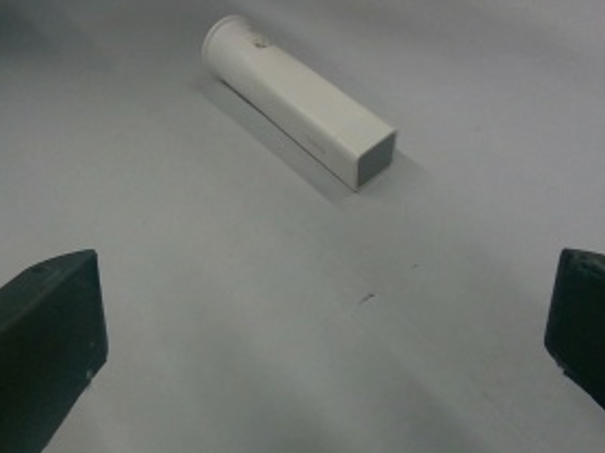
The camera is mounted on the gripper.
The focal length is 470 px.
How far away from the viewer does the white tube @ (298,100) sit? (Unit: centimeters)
16.8 cm.

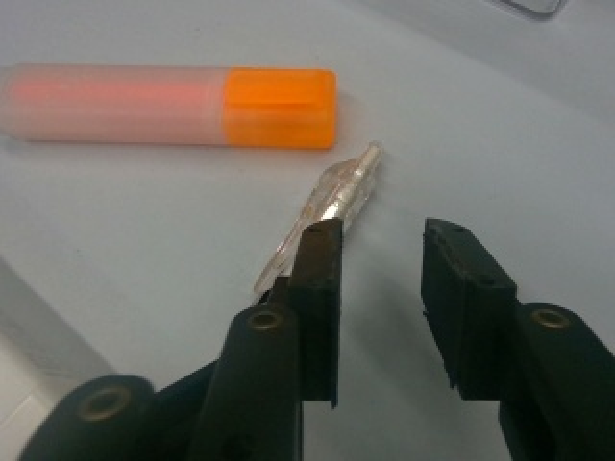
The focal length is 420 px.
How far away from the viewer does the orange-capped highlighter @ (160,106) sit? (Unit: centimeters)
13.8 cm.

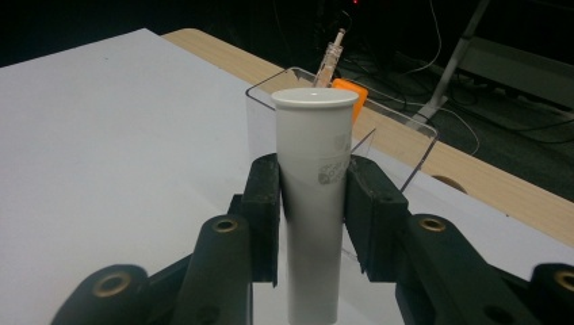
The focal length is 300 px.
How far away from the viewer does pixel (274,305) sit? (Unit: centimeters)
20.8 cm.

